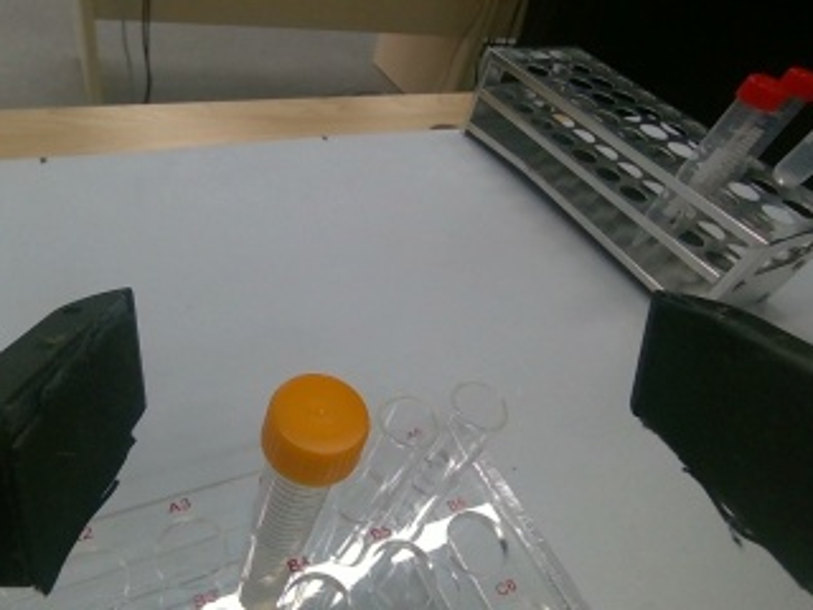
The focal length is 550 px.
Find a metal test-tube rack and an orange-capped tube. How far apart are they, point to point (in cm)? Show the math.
Metal test-tube rack: at (720, 250), depth ~ 32.1 cm
Orange-capped tube: at (316, 425), depth ~ 10.8 cm
Gap in the image plane ~ 23.8 cm
Depth gap = 32.1 - 10.8 = 21.3 cm
Straight-line distance = sqrt(gap in the image plane**2 + depth gap**2) = sqrt(23.8**2 + 21.3**2) = 31.9 cm
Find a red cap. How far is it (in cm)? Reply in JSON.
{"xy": [804, 82], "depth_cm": 31.3}
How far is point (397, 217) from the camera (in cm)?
37.5
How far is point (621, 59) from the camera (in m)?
1.24
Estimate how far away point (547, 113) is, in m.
0.42
